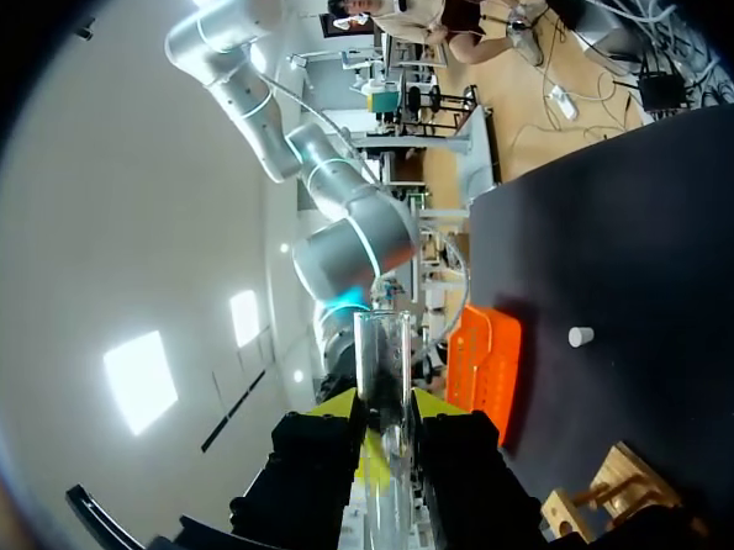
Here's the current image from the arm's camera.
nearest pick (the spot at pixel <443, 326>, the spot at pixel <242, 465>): the spot at pixel <242, 465>
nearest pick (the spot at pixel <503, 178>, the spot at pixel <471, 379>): the spot at pixel <471, 379>
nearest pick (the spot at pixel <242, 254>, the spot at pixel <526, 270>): the spot at pixel <526, 270>
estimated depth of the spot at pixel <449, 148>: 2.11 m
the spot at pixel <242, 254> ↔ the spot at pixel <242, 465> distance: 2.58 m
